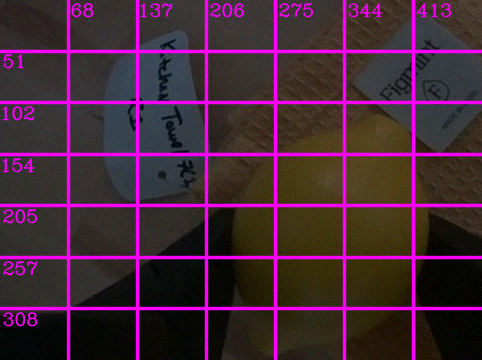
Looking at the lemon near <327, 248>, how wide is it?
~4.4 cm
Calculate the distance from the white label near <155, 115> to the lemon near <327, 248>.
~6.9 cm
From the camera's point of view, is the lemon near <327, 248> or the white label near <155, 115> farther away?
the white label
